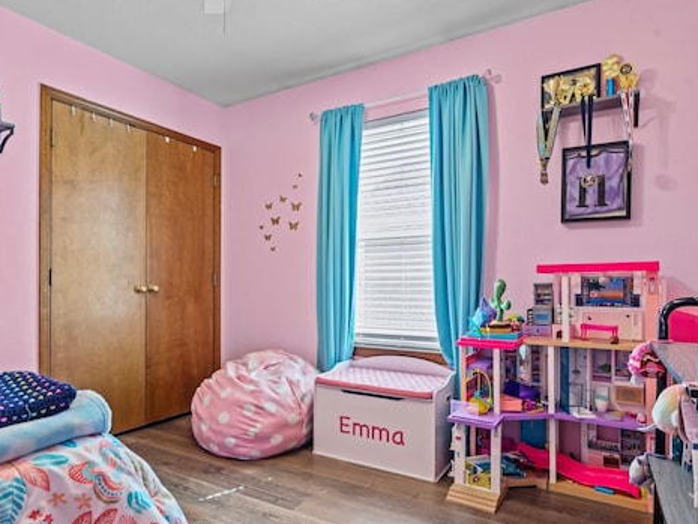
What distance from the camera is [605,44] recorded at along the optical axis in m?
2.32

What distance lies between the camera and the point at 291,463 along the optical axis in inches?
95.5

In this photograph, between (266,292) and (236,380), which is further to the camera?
(266,292)

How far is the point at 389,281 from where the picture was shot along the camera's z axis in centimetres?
295

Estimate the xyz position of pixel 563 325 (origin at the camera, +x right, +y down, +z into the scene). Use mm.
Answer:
(1026, 305, 2120)

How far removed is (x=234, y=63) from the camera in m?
3.01

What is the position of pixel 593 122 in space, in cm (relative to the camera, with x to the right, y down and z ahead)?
(127, -72, 234)

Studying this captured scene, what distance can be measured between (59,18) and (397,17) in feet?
6.20

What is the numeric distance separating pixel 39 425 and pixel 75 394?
17cm

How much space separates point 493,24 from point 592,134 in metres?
0.85

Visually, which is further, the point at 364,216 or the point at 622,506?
the point at 364,216

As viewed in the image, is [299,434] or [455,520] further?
[299,434]

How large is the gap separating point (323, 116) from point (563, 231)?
5.73 feet

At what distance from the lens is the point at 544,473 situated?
7.25 ft

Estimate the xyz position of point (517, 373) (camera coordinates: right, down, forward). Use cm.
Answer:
(90, 60, 236)

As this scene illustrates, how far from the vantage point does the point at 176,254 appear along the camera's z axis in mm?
3250

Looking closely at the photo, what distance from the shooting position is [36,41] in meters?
2.52

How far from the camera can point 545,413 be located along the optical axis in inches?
83.4

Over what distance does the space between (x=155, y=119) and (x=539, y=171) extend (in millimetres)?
2587

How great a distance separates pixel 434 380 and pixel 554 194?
1228 mm

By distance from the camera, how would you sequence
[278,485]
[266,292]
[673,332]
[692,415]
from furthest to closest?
1. [266,292]
2. [278,485]
3. [673,332]
4. [692,415]

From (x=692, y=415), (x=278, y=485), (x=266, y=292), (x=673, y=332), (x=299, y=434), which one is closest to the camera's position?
(x=692, y=415)

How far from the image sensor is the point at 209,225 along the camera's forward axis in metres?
3.51
